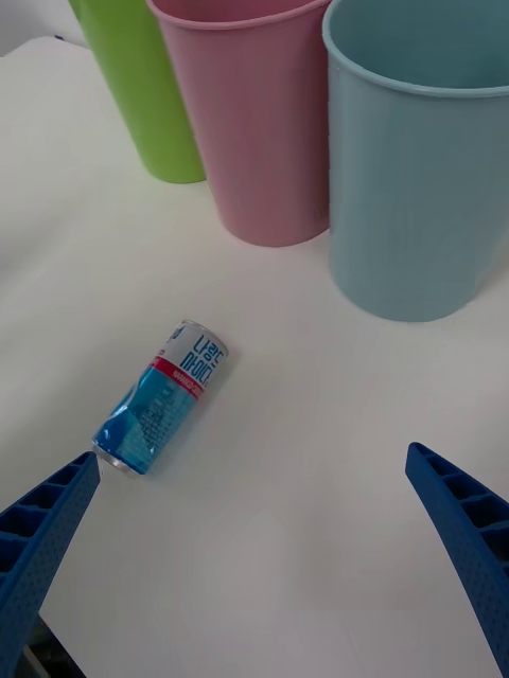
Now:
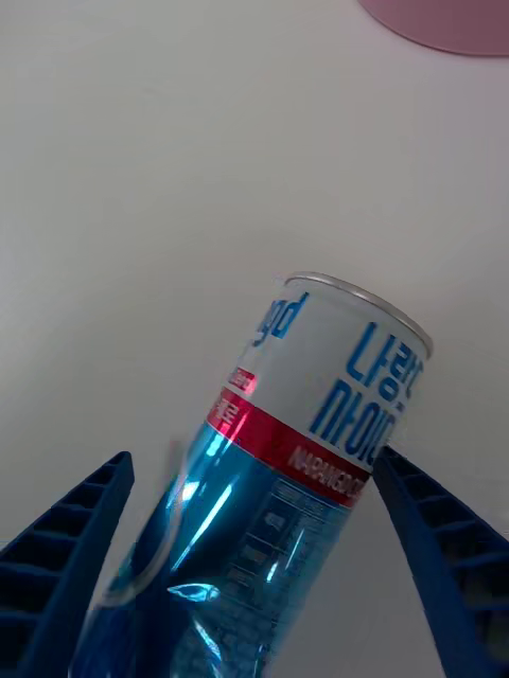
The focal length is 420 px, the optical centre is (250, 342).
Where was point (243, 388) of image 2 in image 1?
[161, 354]
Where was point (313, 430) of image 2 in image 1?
[180, 366]
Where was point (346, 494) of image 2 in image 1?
[191, 389]
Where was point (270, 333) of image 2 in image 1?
[172, 338]
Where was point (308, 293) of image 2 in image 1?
[185, 326]
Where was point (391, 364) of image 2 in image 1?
[208, 349]
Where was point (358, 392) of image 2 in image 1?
[196, 356]
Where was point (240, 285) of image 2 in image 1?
[173, 335]
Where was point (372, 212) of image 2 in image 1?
[228, 308]
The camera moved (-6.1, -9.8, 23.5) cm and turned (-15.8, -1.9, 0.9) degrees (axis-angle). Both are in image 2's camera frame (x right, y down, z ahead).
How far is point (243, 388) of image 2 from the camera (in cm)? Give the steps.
Match in image 1: (161, 354)
Lens distortion: small
With the camera's turn undone = (161, 354) rotated by (15.8, 1.9, -0.9) degrees = (172, 238)
Disparity in y = 238 − 388 = -150 px
Pixels from centre = 238 − 342 = -104 px
Depth = (focal length × move down − pixels from centre × move ahead) ÷ disparity = (420 × (-9.8) − (-104) × 23.5) ÷ (-150) = (-4116 − (-2444)) ÷ (-150) = -1672 ÷ (-150) = 11.1 cm
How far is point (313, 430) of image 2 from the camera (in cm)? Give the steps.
Match in image 1: (180, 366)
Lens distortion: small
With the camera's turn undone = (180, 366) rotated by (15.8, 1.9, -0.9) degrees = (192, 250)
Disparity in y = 250 − 430 = -180 px
Pixels from centre = 250 − 342 = -92 px
Depth = (focal length × move down − pixels from centre × move ahead) ÷ disparity = (420 × (-9.8) − (-92) × 23.5) ÷ (-180) = (-4116 − (-2162)) ÷ (-180) = -1954 ÷ (-180) = 10.9 cm
